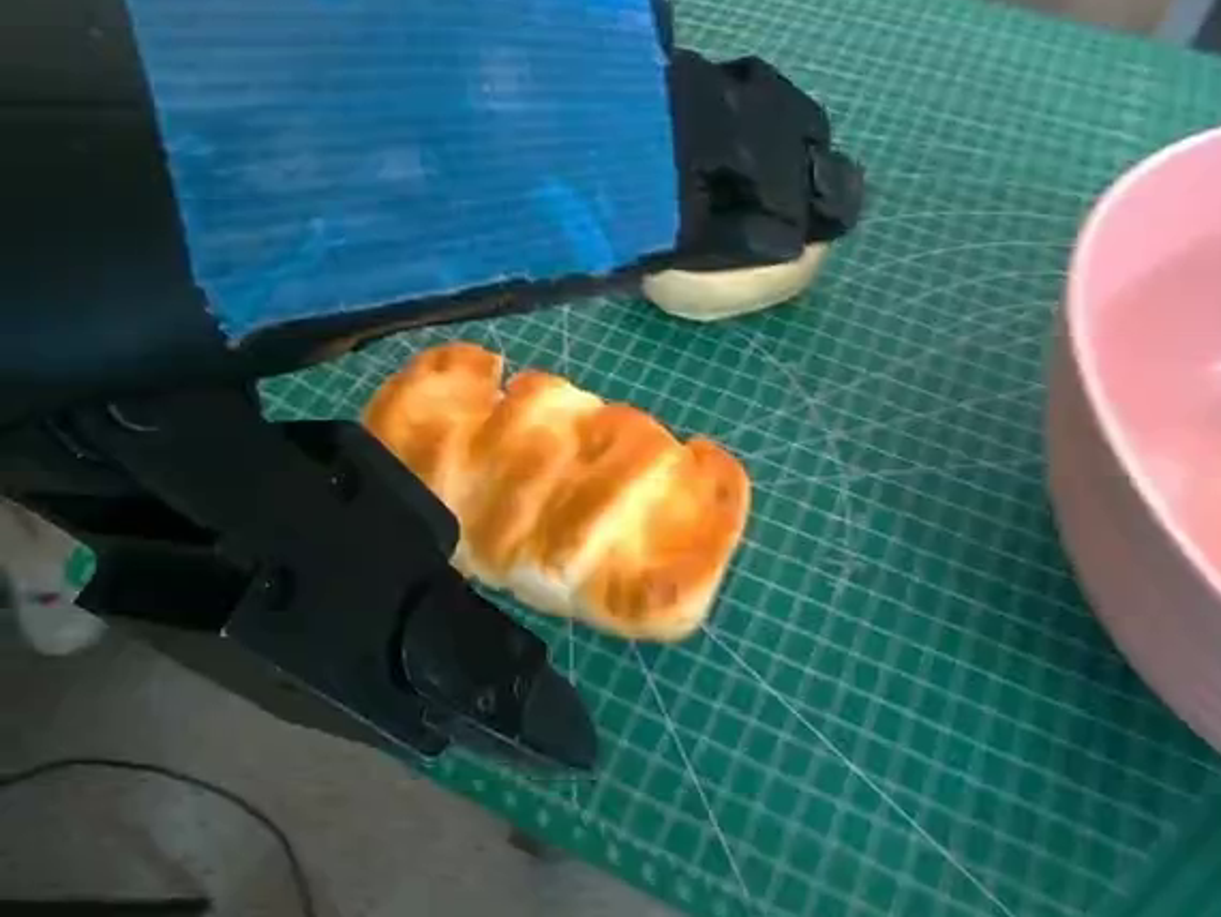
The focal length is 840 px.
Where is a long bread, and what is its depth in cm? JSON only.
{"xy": [564, 510], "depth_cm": 22.0}
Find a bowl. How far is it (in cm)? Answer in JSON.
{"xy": [1219, 446], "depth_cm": 26.4}
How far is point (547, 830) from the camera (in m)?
0.21
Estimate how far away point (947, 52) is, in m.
0.41
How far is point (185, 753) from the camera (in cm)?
90.3
